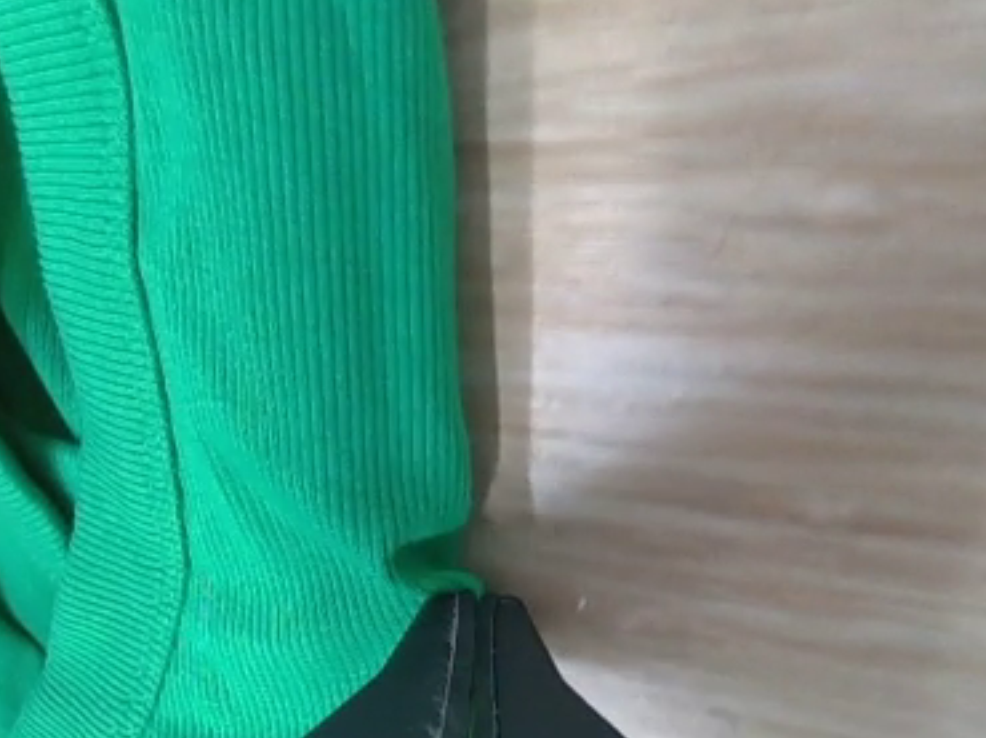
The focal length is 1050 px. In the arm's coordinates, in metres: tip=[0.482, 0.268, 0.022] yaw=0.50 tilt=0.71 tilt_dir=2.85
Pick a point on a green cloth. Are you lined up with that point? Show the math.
Green cloth: at (73, 123)
Going straight down, the gripper lands at: (487, 596)
Gap right in the picture ≈ -0.059 m
Gap up in the picture ≈ 0.064 m
Picture right, in the arm's axes = (cos(yaw), sin(yaw)) = (cos(0.50), sin(0.50)) = (0.878, 0.479)
Picture up, in the arm's axes = (-sin(yaw), cos(yaw)) = (-0.479, 0.878)
Move = gap right × picture right + gap up × picture up = -0.059 × (0.878, 0.479) + 0.064 × (-0.479, 0.878) = (-0.082, 0.028) m
Target = tip + move = (0.482, 0.268) + (-0.082, 0.028) = (0.400, 0.296) m
Distance to move = √((-0.082)² + 0.028²) = 0.087 m
Lined up (within 0.02 m)? 0.087 ≥ 0.02, so no
